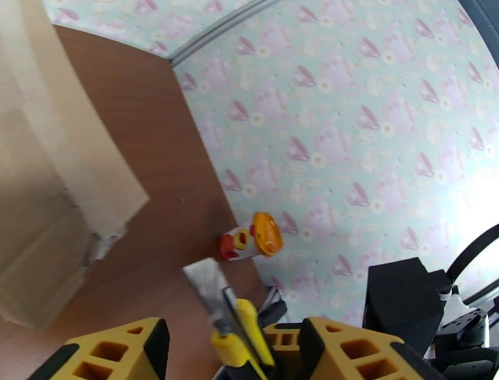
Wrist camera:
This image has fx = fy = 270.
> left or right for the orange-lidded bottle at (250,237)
Right.
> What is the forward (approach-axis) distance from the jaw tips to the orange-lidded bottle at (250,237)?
About 13.9 inches.
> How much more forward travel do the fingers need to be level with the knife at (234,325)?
About 0.6 inches.
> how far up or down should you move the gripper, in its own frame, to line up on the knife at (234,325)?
Down: 0.8 inches.
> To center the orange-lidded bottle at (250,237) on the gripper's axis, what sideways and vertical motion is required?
Right: 1.1 inches / down: 8.5 inches.
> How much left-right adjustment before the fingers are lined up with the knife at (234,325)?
Left: 0.1 inches.
